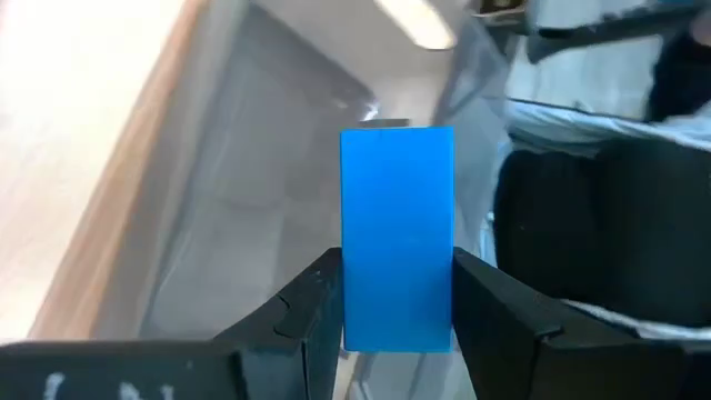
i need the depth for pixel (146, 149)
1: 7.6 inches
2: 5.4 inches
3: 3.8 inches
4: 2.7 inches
2
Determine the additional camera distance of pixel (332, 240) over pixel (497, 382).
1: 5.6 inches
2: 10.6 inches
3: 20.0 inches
1
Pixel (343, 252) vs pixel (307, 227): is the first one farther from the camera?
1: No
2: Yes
1
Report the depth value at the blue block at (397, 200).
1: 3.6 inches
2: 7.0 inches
1
